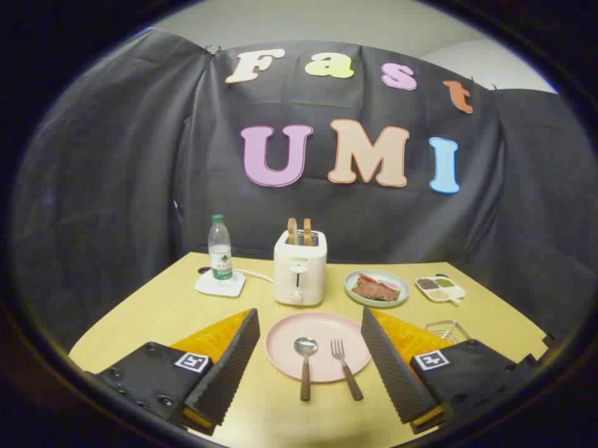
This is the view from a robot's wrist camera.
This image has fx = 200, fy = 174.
Does the fork at (346,367) or the white toaster at (300,274) sit farther from the camera? Answer in JSON.
Answer:
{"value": "white toaster"}
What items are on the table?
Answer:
Bottle, white pad, toaster with bread, pink plate, spoon, fork, plate of meat, divided dish, metal wire item
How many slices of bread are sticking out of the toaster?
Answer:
Two
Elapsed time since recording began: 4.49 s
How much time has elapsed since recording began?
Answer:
4.49 s
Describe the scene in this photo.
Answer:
A light wooden table is set with food, tableware and a small appliance in front of a dark cloth backdrop with colourful letters on it. A pair of black and orange gripper jaws reaches in from the bottom of the view. The picture has the rounded, dark-edged look of a fisheye lens.
